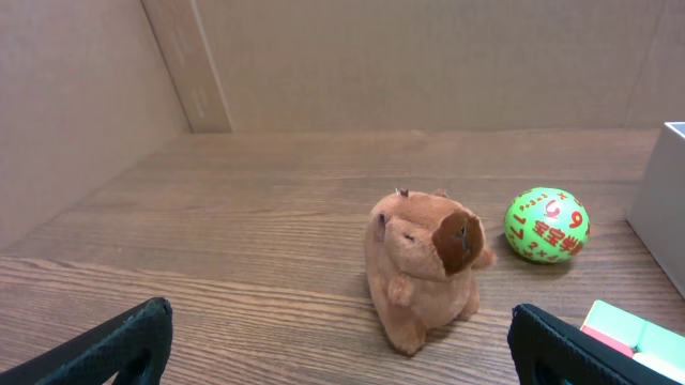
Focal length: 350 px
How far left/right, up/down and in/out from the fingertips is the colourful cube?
right 17 cm / down 8 cm / forward 7 cm
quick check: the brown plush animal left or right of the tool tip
right
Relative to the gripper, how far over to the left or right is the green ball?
right 16 cm
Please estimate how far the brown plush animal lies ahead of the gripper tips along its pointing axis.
10 cm
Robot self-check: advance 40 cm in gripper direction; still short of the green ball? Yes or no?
no
